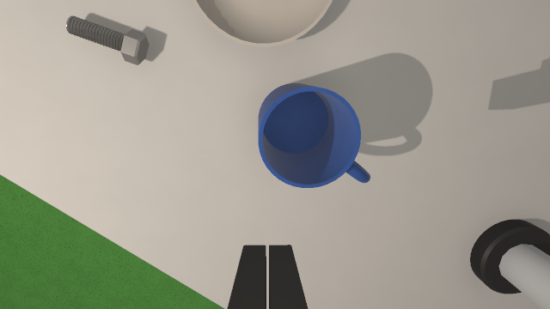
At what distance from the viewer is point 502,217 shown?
0.35m

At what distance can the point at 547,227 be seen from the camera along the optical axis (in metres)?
0.35

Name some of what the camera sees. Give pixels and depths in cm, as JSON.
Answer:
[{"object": "bolt", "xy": [126, 43], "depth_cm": 25.3}, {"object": "mug", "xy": [309, 136], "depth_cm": 30.5}]

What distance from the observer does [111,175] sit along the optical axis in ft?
1.01

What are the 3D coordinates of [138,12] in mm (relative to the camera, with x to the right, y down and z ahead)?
(-124, -129, 270)

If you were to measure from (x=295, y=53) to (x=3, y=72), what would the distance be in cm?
27.5

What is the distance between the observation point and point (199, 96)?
0.960ft

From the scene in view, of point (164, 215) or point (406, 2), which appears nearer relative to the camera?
point (406, 2)

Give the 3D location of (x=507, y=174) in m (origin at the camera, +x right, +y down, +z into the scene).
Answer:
(0.261, 0.023, 0.333)

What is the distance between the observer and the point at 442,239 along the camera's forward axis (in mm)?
350

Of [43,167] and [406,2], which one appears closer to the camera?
[406,2]

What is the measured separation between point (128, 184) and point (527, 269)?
425 millimetres

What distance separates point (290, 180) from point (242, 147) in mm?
101

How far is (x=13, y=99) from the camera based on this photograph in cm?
28.4

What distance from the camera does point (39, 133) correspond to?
11.55 inches

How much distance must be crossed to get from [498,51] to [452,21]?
6.0 centimetres

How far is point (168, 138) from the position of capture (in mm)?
302

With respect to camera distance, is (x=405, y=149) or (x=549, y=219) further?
(x=549, y=219)
